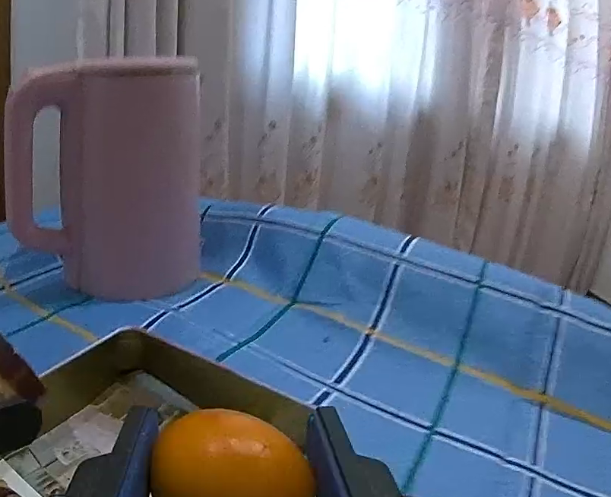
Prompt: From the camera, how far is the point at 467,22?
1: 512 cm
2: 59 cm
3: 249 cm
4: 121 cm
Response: 4

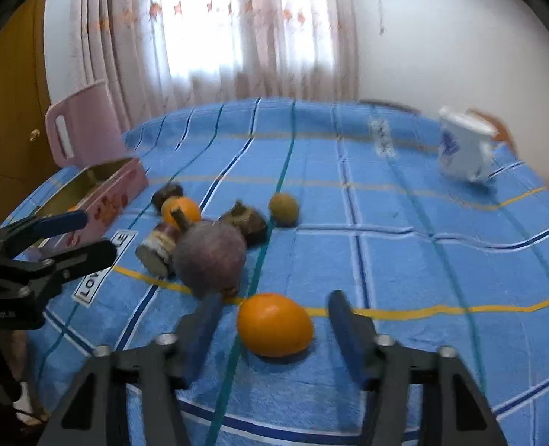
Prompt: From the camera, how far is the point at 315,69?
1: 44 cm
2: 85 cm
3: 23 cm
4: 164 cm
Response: 4

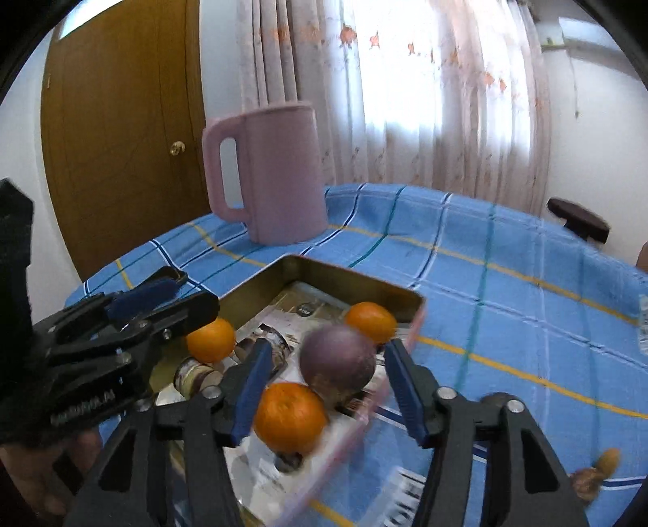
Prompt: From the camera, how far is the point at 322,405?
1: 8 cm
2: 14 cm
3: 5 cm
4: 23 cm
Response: 2

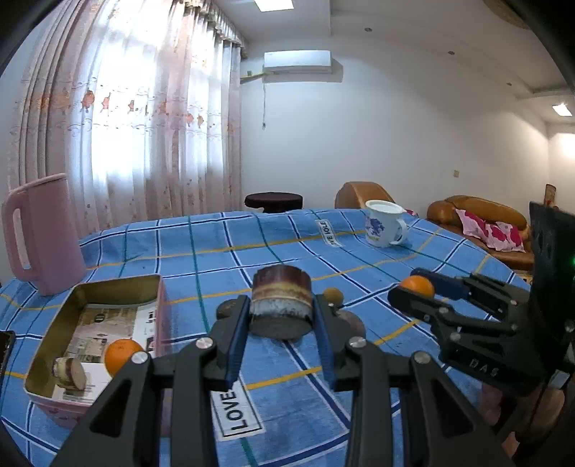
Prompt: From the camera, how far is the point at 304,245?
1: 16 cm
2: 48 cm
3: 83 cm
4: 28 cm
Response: 2

